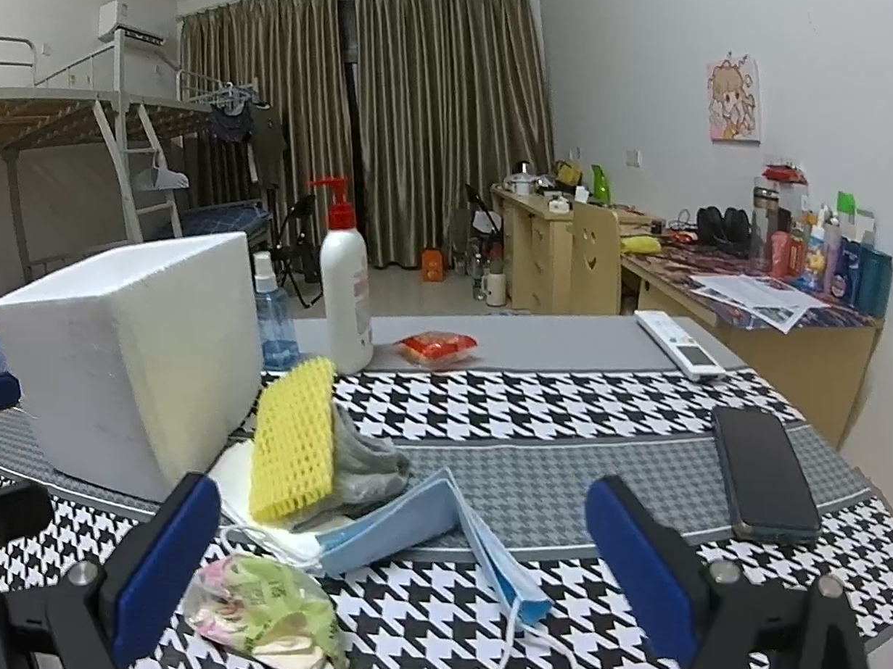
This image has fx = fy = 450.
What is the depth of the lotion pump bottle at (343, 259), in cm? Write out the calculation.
Actual span ≈ 19.8 cm
Endpoints: (335, 178), (355, 372)
Apparent span = √((355 - 335)² + (372 - 178)²) = 195 px
Distance = focal length × actual span / apparent span = 450 × 19.8 / 195 = 45.7 cm
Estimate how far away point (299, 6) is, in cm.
302.6
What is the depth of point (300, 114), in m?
3.454
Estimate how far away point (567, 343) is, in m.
0.504
